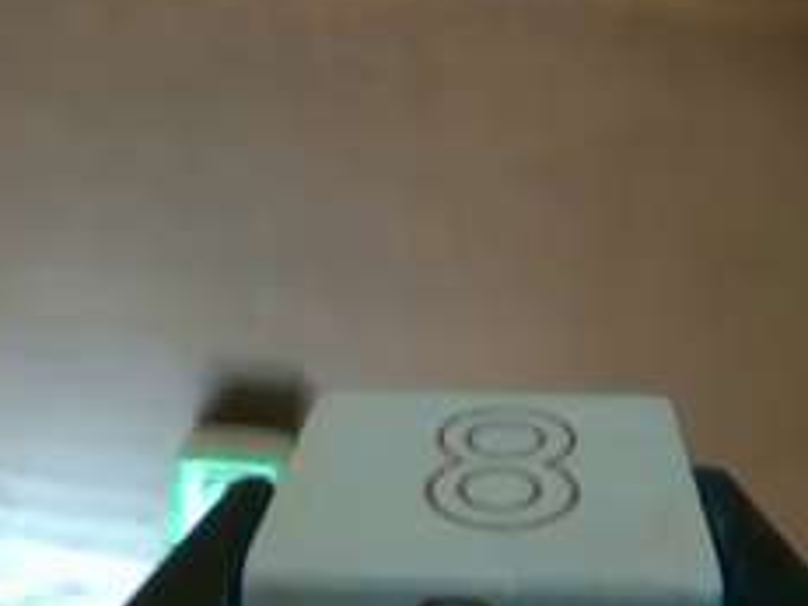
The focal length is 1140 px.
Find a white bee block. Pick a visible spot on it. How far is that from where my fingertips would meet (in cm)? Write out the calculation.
Where the fingertips would meet: pixel (459, 574), depth ≈ 9.5 cm
White bee block: pixel (484, 569), depth ≈ 7.5 cm
Ahead = object depth - fingertip depth = 7.5 - 9.5 = -2.0 cm
Right of the fingertips ≈ 0.2 cm
Down from the fingertips ≈ -0.8 cm
Total distance = √(ahead² + right² + down²) = √((-2.0)² + 0.2² + (-0.8)²) = 2.2 cm
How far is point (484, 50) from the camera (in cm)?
33.3
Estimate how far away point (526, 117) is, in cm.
33.3
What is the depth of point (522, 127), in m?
0.33
